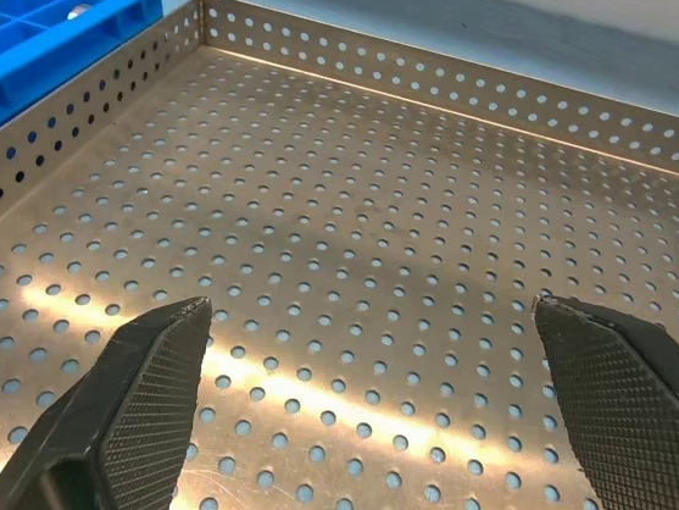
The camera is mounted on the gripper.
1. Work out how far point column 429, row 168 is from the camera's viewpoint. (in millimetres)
352 millimetres
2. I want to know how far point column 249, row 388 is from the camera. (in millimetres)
215 millimetres
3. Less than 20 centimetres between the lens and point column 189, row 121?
no
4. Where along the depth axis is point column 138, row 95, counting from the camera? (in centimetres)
34.7 centimetres
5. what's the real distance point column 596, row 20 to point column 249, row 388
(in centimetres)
54.2 centimetres
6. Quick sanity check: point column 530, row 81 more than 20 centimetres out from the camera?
yes
